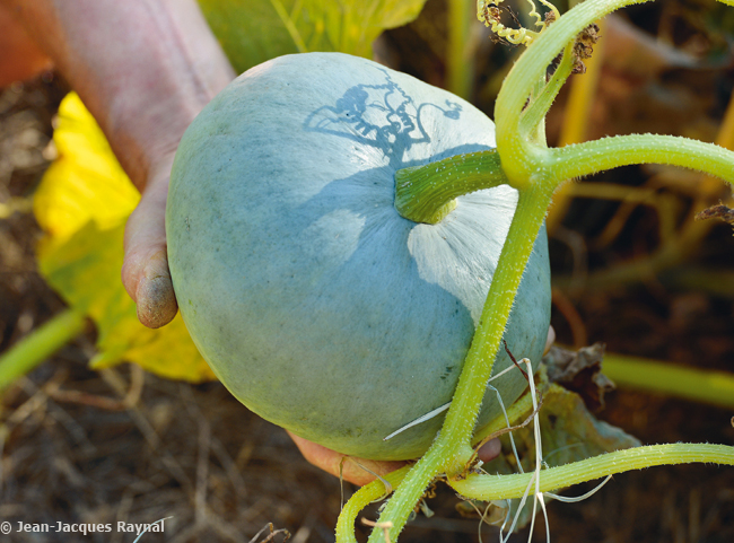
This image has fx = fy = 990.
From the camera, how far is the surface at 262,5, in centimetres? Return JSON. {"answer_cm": 59.4}
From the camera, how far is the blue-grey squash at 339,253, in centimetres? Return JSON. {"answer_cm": 43.1}
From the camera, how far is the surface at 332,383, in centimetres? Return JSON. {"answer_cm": 43.3}
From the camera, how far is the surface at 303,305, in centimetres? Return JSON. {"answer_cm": 42.7}
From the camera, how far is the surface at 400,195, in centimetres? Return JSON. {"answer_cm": 44.9}
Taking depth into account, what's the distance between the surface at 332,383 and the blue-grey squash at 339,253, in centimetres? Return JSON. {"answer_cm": 5.7}
